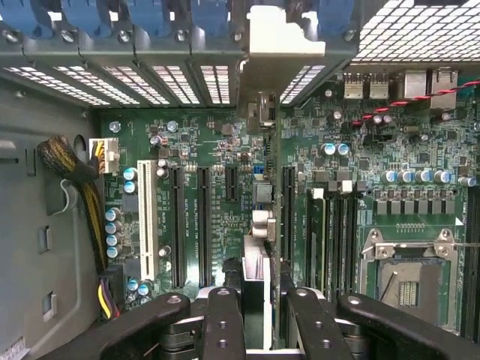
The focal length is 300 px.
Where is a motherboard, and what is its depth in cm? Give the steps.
Pixel: (373, 190)
Endpoints: (104, 185), (468, 212)
Size in the image = sqrt((468 - 104)^2 + (212 - 185)^2) = 365 px
True size ≈ 27.5 cm
Depth = focal length * true size / size in the image = 300 * 27.5 / 365 = 22.6 cm
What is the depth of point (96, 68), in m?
0.122
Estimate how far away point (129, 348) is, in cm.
8.3
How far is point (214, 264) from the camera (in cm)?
22.1
